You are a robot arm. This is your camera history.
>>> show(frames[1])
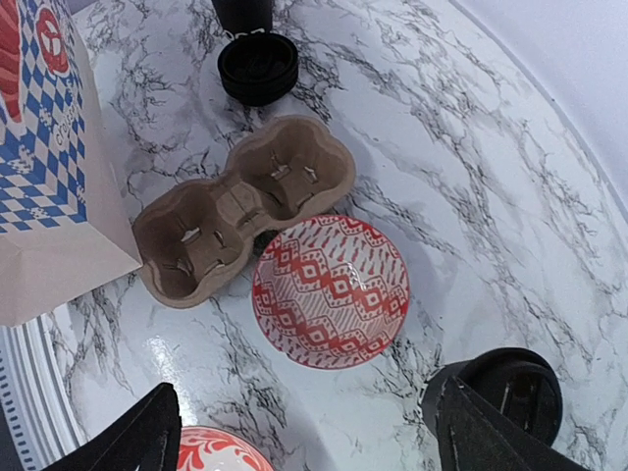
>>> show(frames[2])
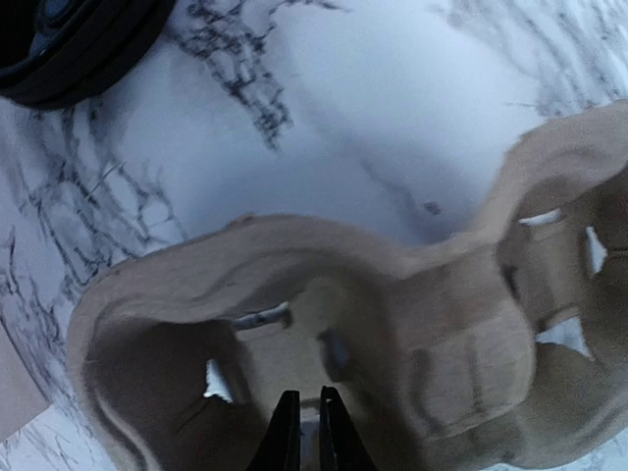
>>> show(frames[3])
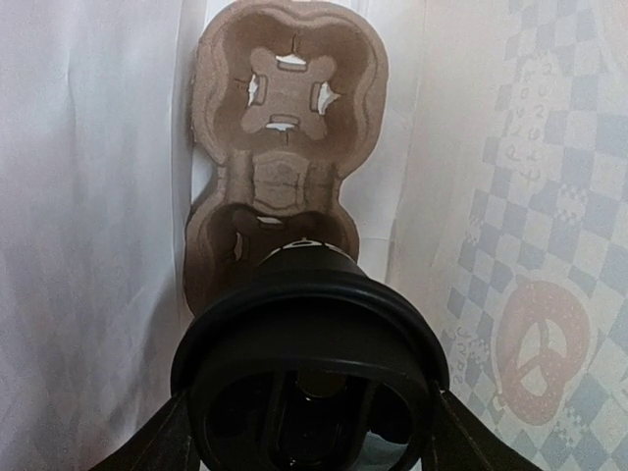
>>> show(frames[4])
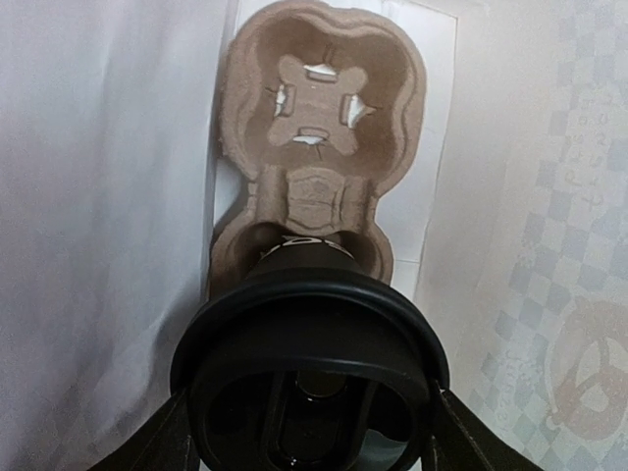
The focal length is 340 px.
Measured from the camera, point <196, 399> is 76mm away.
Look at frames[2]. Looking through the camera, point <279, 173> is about 110mm away.
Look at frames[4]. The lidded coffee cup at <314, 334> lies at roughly 77mm from the camera.
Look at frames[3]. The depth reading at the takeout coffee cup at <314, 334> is 79mm.
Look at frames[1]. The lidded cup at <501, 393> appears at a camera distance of 158mm.
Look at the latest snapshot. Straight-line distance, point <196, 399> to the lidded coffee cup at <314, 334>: 35mm.
